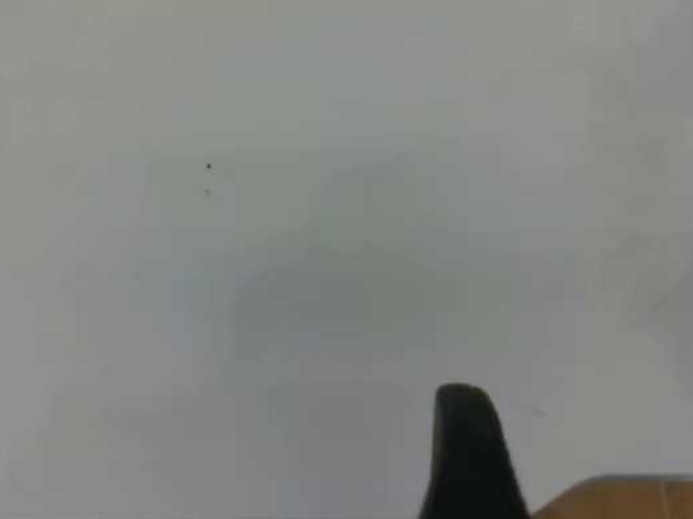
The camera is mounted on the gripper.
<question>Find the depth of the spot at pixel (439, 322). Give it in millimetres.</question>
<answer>Approx. 507 millimetres</answer>
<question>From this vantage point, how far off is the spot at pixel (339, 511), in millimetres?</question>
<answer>Approx. 459 millimetres</answer>
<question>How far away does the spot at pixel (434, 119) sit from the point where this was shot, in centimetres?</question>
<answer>Approx. 57.4 centimetres</answer>
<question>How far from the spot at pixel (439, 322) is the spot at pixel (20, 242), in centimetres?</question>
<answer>Approx. 28.1 centimetres</answer>
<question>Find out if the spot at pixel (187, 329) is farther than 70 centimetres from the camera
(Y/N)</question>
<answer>N</answer>
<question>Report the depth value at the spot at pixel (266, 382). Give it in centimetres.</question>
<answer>Approx. 49.2 centimetres</answer>
